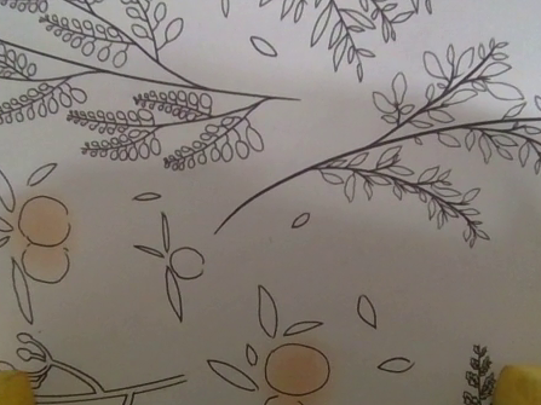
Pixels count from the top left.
Relative to the camera, the spot at pixel column 13, row 233 sits at a depth of 3.6 in.
The camera is separated from the spot at pixel column 479, row 259 by 3.6 in.
From the lens, the spot at pixel column 153, row 289 is about 3.6 in away.
Along the camera's viewing axis, the spot at pixel column 68, row 336 is 3.7 in out.
Measured from the camera, the spot at pixel column 514, row 345 is 3.6 in away.
The distance between the camera and the spot at pixel column 243, row 171 comes out to 3.6 in.
The straight-line distance between the spot at pixel column 514, row 345 and the spot at pixel column 13, row 233 is 4.0 in.
